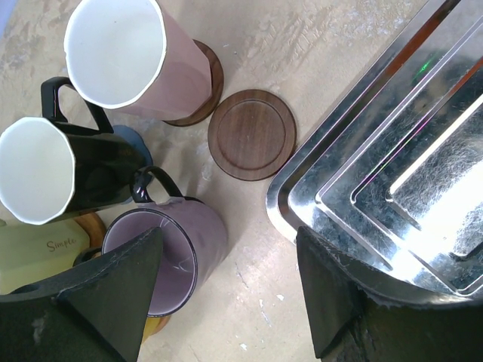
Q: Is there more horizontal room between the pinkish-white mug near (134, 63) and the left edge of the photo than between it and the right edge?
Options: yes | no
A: no
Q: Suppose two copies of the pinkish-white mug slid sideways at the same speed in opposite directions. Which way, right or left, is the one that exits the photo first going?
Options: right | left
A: left
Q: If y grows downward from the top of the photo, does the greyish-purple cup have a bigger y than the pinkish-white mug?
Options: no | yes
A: yes
